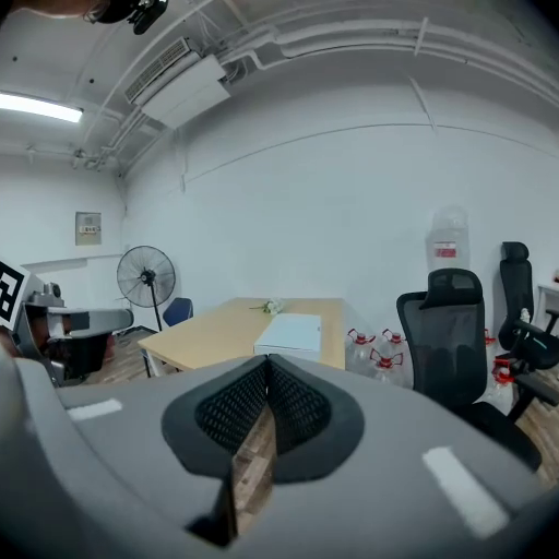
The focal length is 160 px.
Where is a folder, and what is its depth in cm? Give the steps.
Location: (290, 332)
Opposite edges: (263, 332), (321, 338)
Apparent size = sqrt((321 - 263)^2 + (338 - 332)^2) = 58 px
Actual size: about 23.3 cm
Distance from the camera = focal length * actual size / apparent size = 160 * 23.3 / 58 = 64.3 cm
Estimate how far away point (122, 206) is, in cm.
238.1
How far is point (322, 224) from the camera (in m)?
1.204
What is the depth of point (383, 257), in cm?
105.9
